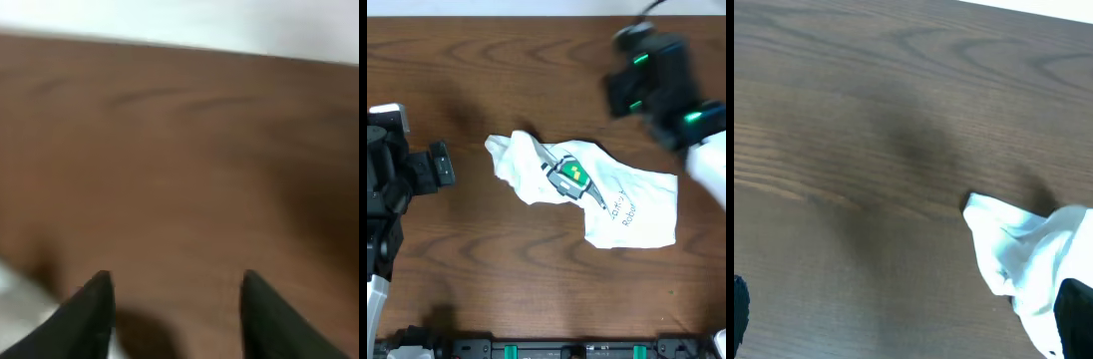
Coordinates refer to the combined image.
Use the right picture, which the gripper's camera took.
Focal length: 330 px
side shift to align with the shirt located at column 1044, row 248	12 cm right
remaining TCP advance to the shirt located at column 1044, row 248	14 cm
